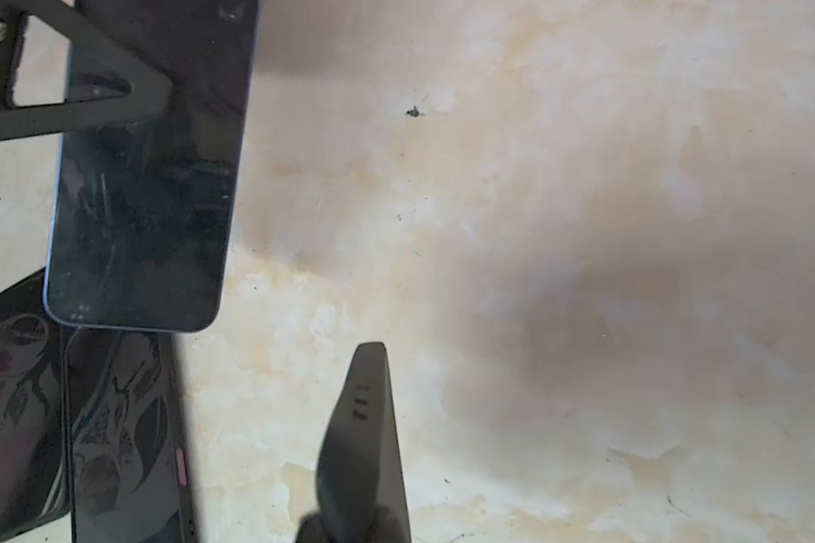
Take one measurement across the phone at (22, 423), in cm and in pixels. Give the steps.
Physical size ≈ 15.0 cm
Edges: (22, 280), (22, 532)
Size in pixels = 532 - 280 = 252 px
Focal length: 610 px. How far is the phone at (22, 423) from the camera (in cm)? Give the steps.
Depth = focal length * physical size / size in pixels = 610 * 15.0 / 252 = 36.3 cm
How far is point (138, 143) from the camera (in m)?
0.252
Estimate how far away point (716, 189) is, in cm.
26.3
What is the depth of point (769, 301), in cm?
24.0
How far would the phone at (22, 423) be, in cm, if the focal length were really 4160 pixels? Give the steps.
Depth = focal length * physical size / size in pixels = 4160 * 15.0 / 252 = 247.6 cm
